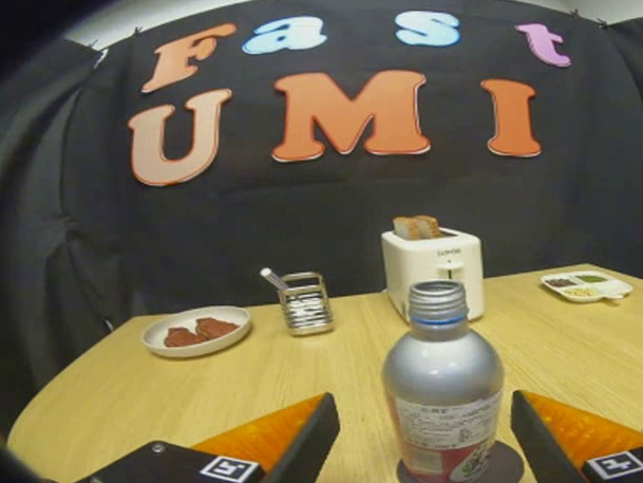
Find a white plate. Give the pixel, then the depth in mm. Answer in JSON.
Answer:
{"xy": [195, 330], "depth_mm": 529}

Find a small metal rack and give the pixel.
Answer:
(304, 301)

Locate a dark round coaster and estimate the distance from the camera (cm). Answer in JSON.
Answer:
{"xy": [499, 478], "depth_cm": 14.6}

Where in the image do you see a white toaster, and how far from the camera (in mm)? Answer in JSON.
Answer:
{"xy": [434, 271], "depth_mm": 439}

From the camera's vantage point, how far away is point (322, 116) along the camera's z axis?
0.668 meters

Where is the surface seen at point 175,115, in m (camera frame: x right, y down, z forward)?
(-0.350, -0.329, 0.697)

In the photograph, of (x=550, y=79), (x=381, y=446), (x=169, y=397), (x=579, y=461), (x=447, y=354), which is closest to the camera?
(x=579, y=461)

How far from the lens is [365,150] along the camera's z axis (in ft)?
2.198

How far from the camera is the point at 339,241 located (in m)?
0.693

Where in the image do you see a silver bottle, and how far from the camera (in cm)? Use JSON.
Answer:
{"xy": [443, 382], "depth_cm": 13.6}

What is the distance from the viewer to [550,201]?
0.652m

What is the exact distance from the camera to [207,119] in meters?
0.688

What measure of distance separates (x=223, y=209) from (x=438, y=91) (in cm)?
52.4

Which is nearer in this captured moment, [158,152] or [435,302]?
[435,302]

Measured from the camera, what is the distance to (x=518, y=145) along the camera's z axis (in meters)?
0.641

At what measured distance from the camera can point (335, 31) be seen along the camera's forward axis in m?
0.639

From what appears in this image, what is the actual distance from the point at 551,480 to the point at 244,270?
2.272 feet

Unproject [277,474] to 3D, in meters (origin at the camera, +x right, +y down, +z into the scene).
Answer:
(-0.019, 0.076, 0.080)

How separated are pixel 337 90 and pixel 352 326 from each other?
527 mm

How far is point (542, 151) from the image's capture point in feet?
2.094

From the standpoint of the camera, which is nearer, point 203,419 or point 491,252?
point 203,419

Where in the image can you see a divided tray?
[586, 284]

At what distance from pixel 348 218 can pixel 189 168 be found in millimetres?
371
